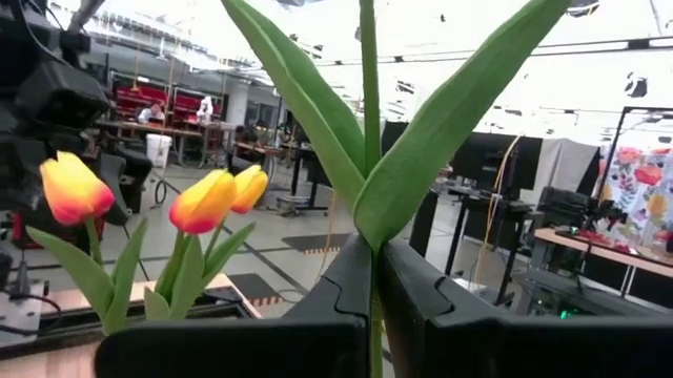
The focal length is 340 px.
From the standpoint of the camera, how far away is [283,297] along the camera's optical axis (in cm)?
255.4

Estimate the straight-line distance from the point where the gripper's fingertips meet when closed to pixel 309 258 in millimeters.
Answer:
3367

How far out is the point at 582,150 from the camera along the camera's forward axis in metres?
4.561

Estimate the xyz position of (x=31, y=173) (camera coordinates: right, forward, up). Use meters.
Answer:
(-0.249, 0.270, 0.013)

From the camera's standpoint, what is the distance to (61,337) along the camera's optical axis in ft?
1.553

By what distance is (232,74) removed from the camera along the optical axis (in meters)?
5.224

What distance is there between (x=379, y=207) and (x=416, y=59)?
5.030 m

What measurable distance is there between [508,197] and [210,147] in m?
4.443

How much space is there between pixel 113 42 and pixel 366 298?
6024 mm

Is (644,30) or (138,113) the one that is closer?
(644,30)

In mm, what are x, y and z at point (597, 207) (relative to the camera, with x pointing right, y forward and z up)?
(2115, 2779, -139)

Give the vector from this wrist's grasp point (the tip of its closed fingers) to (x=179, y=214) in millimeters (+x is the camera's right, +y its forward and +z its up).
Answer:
(-113, 105, 3)

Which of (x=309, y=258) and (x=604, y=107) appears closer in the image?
(x=309, y=258)

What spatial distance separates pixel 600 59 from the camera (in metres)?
3.965

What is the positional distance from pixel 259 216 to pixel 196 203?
4.410m

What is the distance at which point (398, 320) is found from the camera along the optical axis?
0.253ft

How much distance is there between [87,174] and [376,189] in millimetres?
204

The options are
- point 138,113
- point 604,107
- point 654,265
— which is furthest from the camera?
point 138,113

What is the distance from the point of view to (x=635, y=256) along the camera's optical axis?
7.111 ft

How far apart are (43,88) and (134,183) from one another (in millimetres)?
121

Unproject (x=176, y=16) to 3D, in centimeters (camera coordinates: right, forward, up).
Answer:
(-238.2, 485.7, 251.5)

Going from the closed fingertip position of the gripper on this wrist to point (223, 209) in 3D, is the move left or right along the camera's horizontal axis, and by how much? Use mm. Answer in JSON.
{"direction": "left", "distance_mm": 89}

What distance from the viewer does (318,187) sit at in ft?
18.675

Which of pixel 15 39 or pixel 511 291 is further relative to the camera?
pixel 511 291

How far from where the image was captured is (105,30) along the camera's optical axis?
466.6cm

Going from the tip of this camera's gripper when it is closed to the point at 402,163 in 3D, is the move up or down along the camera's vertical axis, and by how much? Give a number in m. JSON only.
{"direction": "up", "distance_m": 0.026}

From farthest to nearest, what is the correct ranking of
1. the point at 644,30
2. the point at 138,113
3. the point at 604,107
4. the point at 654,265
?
the point at 138,113 → the point at 604,107 → the point at 644,30 → the point at 654,265
